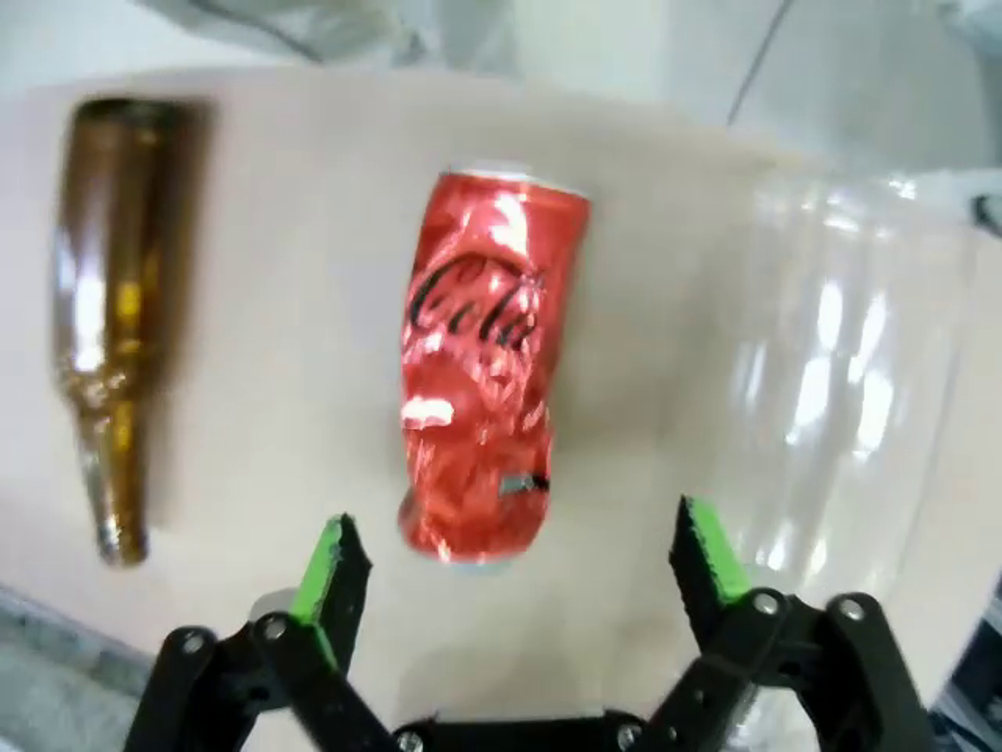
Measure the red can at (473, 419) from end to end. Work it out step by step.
Actual span ~ 12.0 cm
Edge pixels: (454, 560), (509, 172)
Span in pixels = sqrt((509 - 454)**2 + (560 - 172)**2) = 392 px
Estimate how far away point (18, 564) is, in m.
0.26
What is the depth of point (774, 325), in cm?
20.7
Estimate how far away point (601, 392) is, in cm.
21.6
